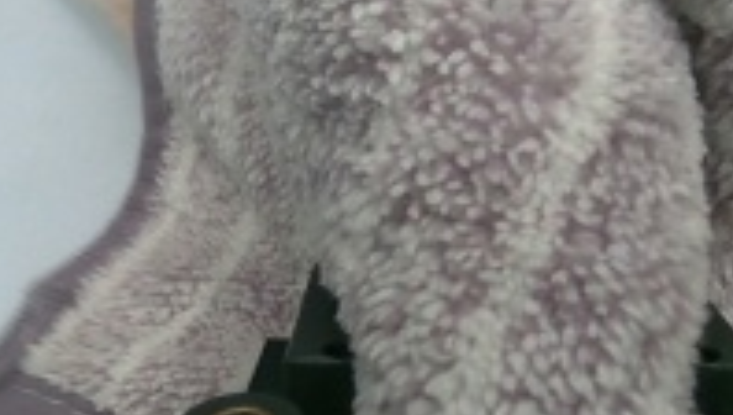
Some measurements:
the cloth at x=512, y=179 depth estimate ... 7 centimetres
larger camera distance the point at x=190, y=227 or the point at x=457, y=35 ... the point at x=190, y=227
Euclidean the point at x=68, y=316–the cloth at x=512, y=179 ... 7 centimetres
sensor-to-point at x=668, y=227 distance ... 7 centimetres
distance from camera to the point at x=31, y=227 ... 14 centimetres
